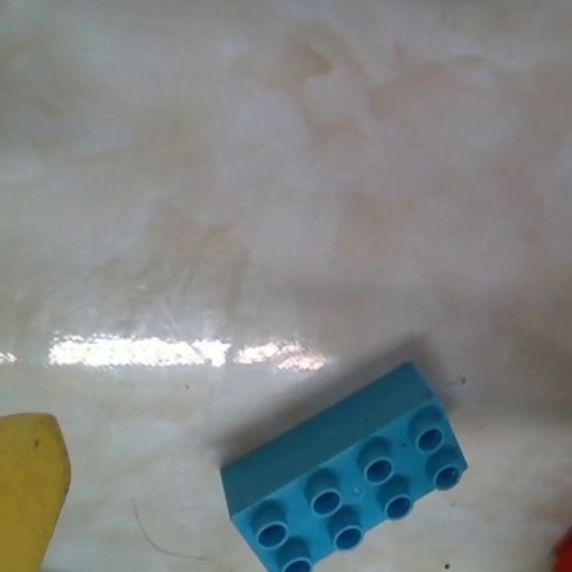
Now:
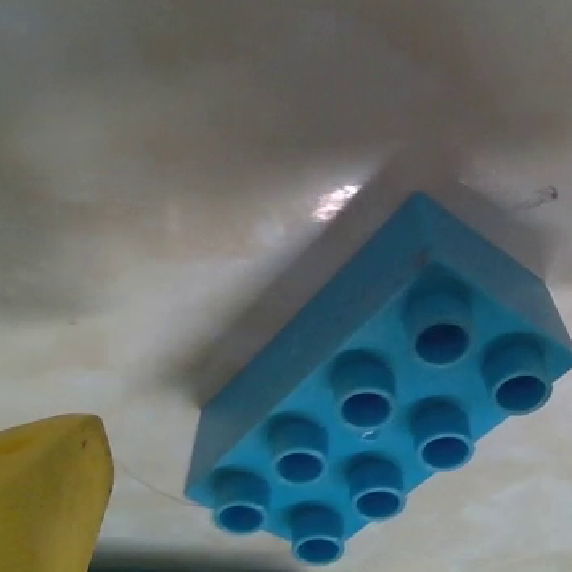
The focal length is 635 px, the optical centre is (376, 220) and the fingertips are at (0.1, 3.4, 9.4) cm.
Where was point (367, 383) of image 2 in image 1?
[385, 455]
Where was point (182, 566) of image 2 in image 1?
out of view
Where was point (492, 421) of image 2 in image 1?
[425, 491]
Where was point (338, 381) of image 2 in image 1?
[365, 453]
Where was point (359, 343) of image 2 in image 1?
[382, 433]
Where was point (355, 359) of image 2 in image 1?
[375, 442]
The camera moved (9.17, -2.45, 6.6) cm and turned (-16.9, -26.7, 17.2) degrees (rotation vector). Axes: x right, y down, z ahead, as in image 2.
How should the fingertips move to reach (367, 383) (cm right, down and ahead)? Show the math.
Same point in image 1: (385, 455)
Lens distortion: small
Corrected for the turn = (385, 455) rotated by (16.9, 26.7, -17.2) degrees = (743, 214)
Disparity in x = 743 - 367 = 376 px
Pixels from centre = 743 - 376 = 367 px
Depth = (focal length * move right - pixels from centre * move ahead) / disparity = (635 * 9.17 - 367 * 6.6) / 376 = (5822.95 - 2422.2) / 376 = 3400.75 / 376 = 9.0 cm
Right of the camera = (x - centre x) * depth / focal length = (367 - 376) * 9.0 / 635 = -0.1 cm
Down from the camera = (y - centre y) * depth / focal length = (383 - 220) * 9.0 / 635 = 2.3 cm
Offset = (right, down, depth) - fingertips = (-0.1, 2.3, 9.0) - (0.1, 3.4, 9.4) = (-0.2, -1.1, -0.4) cm
Is that point where the fingertips would close? maybe
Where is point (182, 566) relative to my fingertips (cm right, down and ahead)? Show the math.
Same point in image 1: out of view, so can't triangulate
Depth ≈ 15.0 cm
Right of the camera ≈ -4.7 cm
Down from the camera ≈ 8.3 cm
Offset = (right, down, depth) - fingertips = (-4.7, 8.3, 15.0) - (0.1, 3.4, 9.4) = (-4.8, 4.9, 5.6) cm
Is that point where the fingertips would close? no
